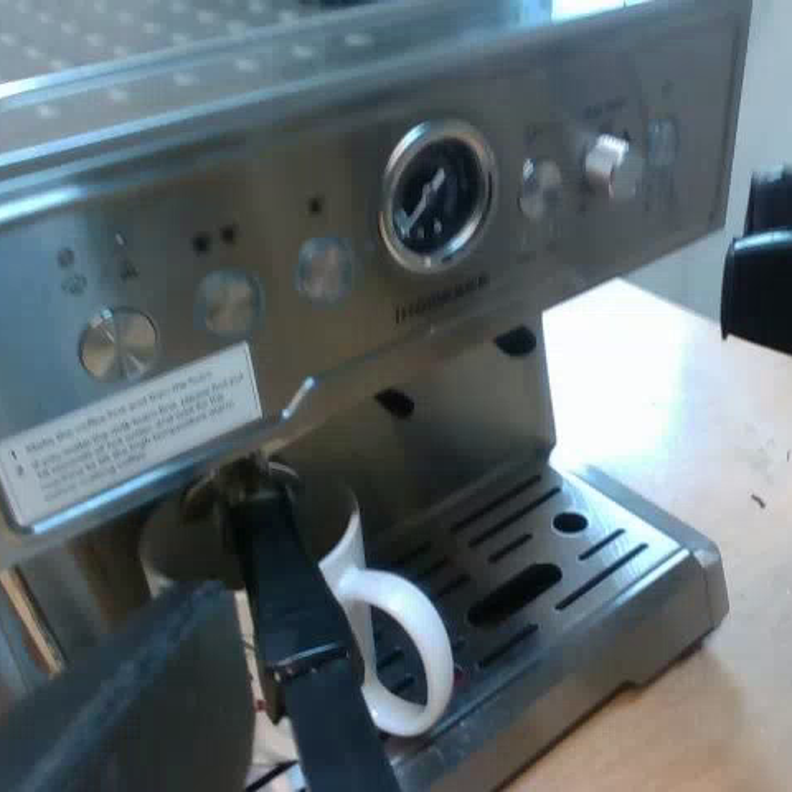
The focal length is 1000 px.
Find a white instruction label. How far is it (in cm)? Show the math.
Position in the image: (65, 461)
Edge pixels: (4, 487), (255, 382)
Size in pixels = sqrt((255 - 4)^2 + (487 - 382)^2) = 272 px
True size: about 6.8 cm
Depth = focal length * true size / size in pixels = 1000 * 6.8 / 272 = 25.0 cm
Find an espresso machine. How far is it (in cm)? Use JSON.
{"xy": [287, 230], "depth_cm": 26.8}
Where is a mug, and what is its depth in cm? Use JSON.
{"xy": [185, 545], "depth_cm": 36.6}
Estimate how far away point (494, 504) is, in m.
0.534
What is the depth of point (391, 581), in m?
0.372
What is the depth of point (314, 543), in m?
0.382
